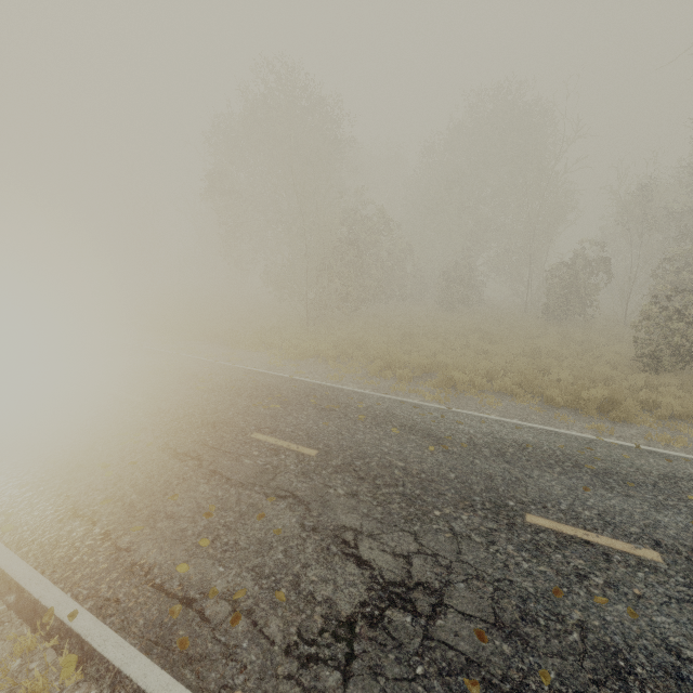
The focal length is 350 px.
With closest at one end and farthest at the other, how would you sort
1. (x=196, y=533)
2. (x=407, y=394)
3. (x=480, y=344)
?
(x=196, y=533), (x=407, y=394), (x=480, y=344)

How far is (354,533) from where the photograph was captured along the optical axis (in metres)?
4.61

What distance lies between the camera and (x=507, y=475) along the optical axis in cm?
592

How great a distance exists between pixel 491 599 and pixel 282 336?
13.7 meters

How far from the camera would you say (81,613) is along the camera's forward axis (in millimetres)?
3617

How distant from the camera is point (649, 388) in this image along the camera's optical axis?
10570mm

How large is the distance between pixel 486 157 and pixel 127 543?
30.7 metres

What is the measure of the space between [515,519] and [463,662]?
2.21 meters

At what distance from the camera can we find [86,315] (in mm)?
19562

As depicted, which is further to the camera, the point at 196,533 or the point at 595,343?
the point at 595,343

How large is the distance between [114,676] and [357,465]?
3863 mm

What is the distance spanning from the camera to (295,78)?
68.0 ft

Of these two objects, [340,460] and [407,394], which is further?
[407,394]

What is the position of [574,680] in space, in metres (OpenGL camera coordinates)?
(2.01, -2.95, -3.06)

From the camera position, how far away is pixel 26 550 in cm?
435

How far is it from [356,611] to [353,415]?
4.64 meters

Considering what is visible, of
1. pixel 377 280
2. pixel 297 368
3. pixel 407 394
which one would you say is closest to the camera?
pixel 407 394

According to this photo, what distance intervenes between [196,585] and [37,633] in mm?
1479

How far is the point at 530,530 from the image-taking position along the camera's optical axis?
4719mm

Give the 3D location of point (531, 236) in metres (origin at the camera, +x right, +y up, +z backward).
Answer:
(12.31, 7.33, -23.11)

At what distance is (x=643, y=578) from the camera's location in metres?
4.03

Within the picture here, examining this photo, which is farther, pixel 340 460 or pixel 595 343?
pixel 595 343

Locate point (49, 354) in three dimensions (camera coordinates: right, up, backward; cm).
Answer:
(-1048, -29, -1222)
